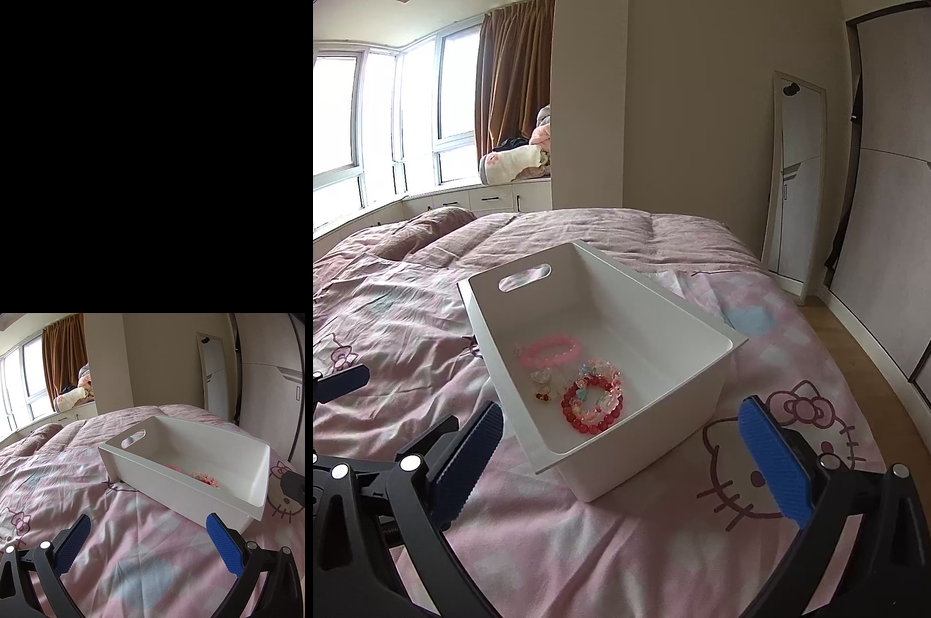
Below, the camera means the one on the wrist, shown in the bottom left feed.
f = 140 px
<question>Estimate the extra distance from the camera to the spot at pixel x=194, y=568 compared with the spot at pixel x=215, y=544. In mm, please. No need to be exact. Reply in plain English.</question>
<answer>65 mm more distance.</answer>
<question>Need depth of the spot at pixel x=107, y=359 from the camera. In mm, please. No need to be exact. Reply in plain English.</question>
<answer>1058 mm.</answer>
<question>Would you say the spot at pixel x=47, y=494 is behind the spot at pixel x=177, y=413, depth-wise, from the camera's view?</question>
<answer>no</answer>
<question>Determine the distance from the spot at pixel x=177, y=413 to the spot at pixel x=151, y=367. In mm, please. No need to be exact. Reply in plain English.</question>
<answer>Close to 937 mm.</answer>
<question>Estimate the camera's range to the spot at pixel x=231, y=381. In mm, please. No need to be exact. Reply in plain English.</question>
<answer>Close to 1435 mm.</answer>
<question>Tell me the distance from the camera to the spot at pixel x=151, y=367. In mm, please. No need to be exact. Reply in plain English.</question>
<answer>Approximately 1254 mm.</answer>
